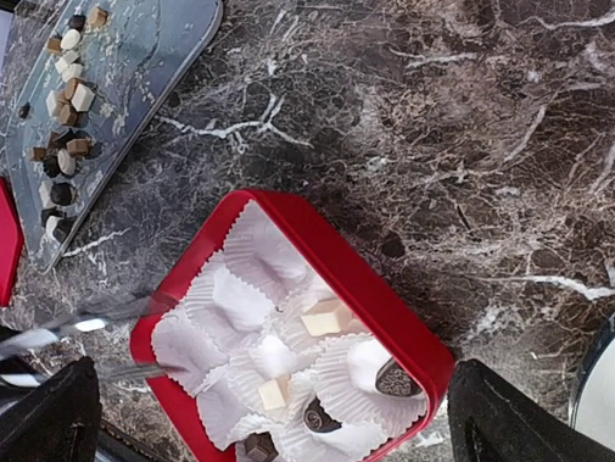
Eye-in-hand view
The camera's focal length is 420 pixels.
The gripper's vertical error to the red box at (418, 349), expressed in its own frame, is 9 cm down.
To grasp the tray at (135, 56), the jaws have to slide left.
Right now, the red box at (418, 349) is 14 cm from the gripper tips.
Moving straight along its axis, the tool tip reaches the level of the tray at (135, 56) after 38 cm.
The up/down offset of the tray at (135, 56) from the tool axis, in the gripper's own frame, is 2 cm up.
